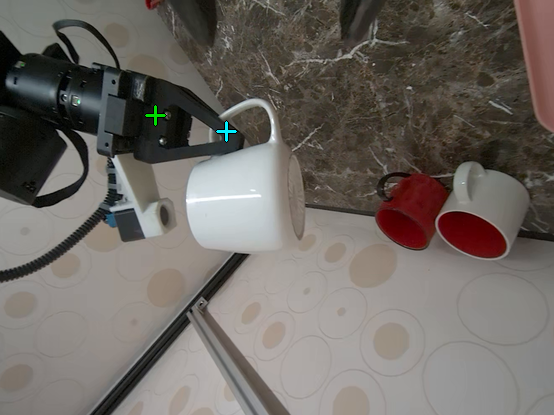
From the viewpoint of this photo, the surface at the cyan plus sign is 0.241 m away.
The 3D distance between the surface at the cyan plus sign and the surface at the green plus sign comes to 0.061 m.
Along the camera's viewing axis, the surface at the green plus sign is 0.235 m out.
